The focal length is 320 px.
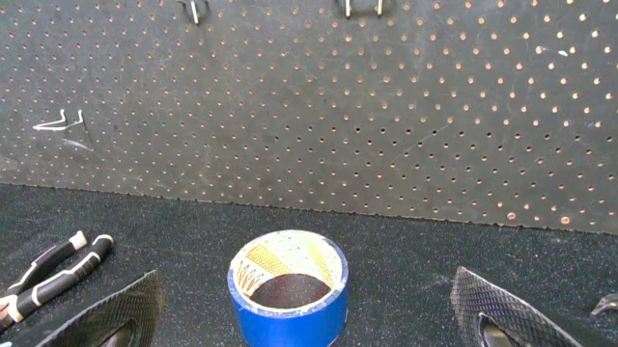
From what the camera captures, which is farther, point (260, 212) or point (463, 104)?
point (260, 212)

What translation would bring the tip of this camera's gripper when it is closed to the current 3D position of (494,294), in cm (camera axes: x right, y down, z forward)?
(4.8, 0.0, -1.9)

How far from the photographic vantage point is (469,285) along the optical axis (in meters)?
0.090

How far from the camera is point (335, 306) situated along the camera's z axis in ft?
0.754

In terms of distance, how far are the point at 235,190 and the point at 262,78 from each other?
0.477ft

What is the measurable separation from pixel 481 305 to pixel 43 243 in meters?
0.445

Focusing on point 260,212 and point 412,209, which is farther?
point 260,212

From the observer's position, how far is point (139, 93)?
1.223 ft

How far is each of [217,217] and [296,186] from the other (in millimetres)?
105

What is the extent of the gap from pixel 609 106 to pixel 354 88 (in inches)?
8.98

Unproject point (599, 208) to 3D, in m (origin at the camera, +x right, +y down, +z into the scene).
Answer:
(0.299, 0.033, 0.322)

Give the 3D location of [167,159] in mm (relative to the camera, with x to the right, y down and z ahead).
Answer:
(-179, -22, 404)

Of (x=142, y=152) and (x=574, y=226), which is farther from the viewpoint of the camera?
(x=142, y=152)

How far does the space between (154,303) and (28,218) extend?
440 millimetres

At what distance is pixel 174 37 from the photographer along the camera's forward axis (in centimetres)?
33.7

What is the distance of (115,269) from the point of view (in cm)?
31.9

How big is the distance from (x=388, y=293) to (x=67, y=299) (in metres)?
0.295

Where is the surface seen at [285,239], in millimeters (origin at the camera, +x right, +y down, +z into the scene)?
(-19, 56, 279)

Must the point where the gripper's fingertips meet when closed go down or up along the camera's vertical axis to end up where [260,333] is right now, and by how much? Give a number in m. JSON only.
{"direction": "down", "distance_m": 0.081}

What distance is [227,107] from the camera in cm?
35.8

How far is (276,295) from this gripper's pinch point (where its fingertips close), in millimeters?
200

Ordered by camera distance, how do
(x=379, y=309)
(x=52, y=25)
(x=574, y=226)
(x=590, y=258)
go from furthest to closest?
(x=52, y=25) → (x=574, y=226) → (x=590, y=258) → (x=379, y=309)

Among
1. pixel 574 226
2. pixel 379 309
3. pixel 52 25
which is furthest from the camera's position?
pixel 52 25

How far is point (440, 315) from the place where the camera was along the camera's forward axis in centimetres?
25.8

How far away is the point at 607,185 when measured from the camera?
0.311 m

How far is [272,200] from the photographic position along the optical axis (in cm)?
39.7

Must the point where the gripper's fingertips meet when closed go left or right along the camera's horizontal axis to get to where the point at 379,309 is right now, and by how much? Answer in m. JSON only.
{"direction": "right", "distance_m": 0.061}
